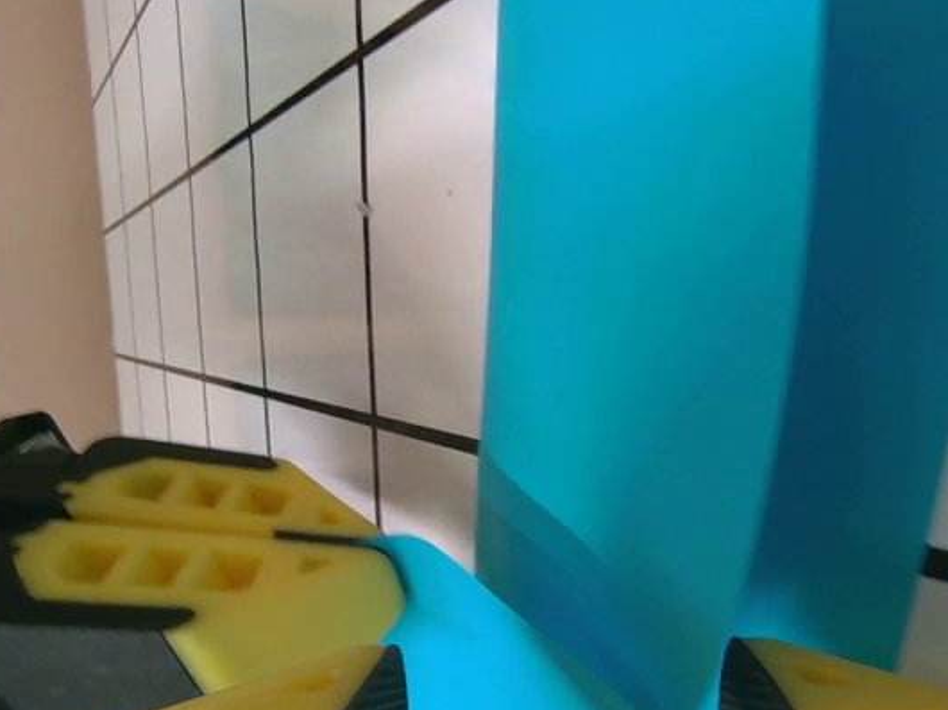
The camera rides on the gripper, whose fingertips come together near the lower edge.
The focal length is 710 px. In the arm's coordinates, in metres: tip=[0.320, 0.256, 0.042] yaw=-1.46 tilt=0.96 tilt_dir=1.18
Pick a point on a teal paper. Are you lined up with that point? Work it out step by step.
Teal paper: pixel (659, 99)
Where the gripper would land, going straight down: (705, 629)
Offset right in the picture ≈ -0.006 m
Offset up in the picture ≈ 0.082 m
Picture right, in the arm's axes = (cos(yaw), sin(yaw)) = (cos(-1.46), sin(-1.46)) = (0.111, -0.994)
Picture up, in the arm's axes = (-sin(yaw), cos(yaw)) = (0.994, 0.111)
Move = offset right × picture right + offset up × picture up = -0.006 × (0.111, -0.994) + 0.082 × (0.994, 0.111) = (0.081, 0.015) m
New position = tip + move = (0.320, 0.256) + (0.081, 0.015) = (0.401, 0.271) m
Length of the move = √(0.081² + 0.015²) = 0.082 m
Lined up (within 0.02 m)? 0.082 ≥ 0.02, so no
